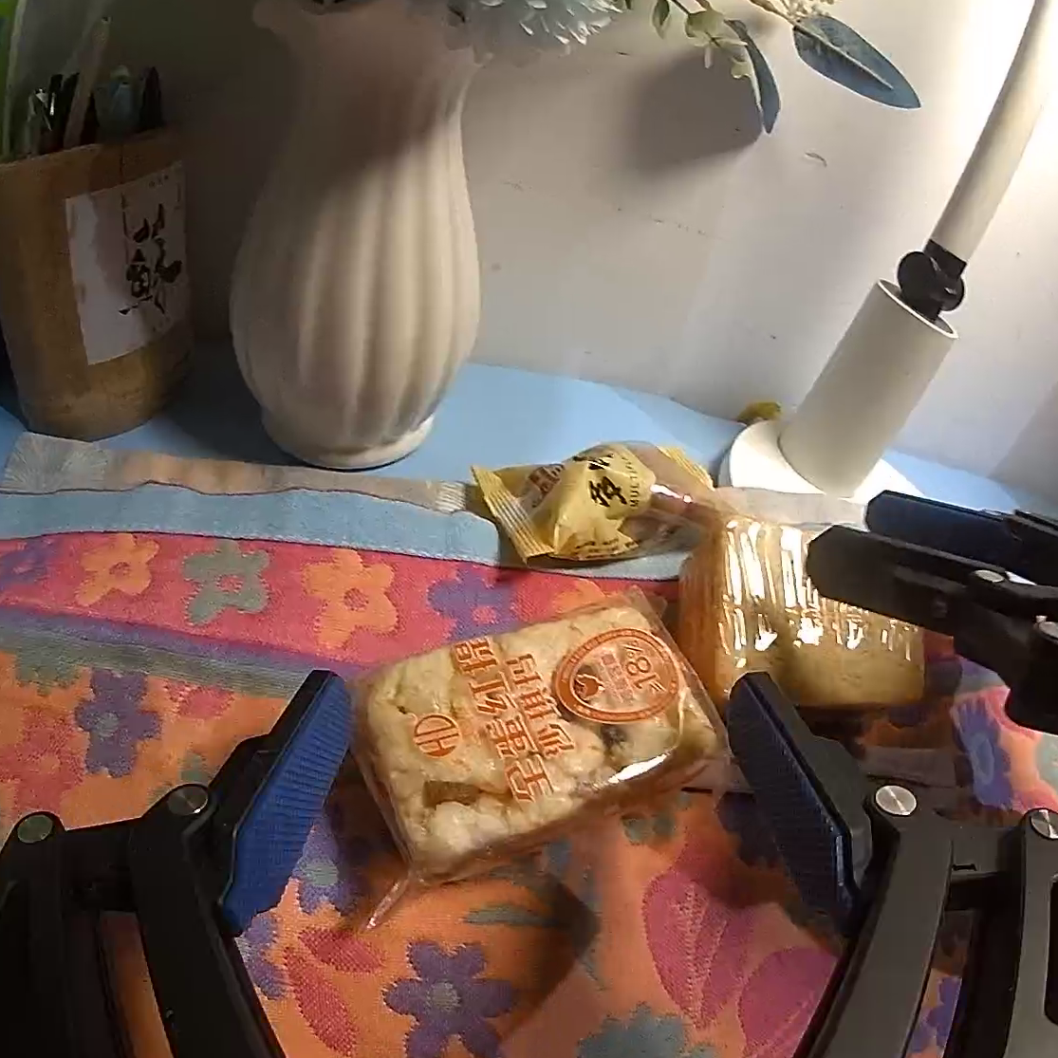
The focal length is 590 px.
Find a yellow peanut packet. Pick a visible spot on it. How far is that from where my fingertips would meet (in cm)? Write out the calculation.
Where the fingertips would meet: pixel (529, 676), depth: about 13.1 cm
Yellow peanut packet: pixel (608, 502), depth: about 18.6 cm
Forward = object depth - fingertip depth = 18.6 - 13.1 = 5.5 cm
Right of the fingertips: about 2.5 cm
Down from the fingertips: about -4.2 cm
Distance = sqrt(forward^2 + right^2 + down^2) = sqrt(5.5^2 + 2.5^2 + (-4.2)^2) = 7.4 cm
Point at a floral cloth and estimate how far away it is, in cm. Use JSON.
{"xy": [76, 674], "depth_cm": 12.0}
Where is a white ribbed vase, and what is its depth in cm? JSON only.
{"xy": [355, 280], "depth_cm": 15.8}
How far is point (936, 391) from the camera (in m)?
0.32
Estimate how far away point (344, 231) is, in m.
0.15
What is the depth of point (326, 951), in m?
0.10
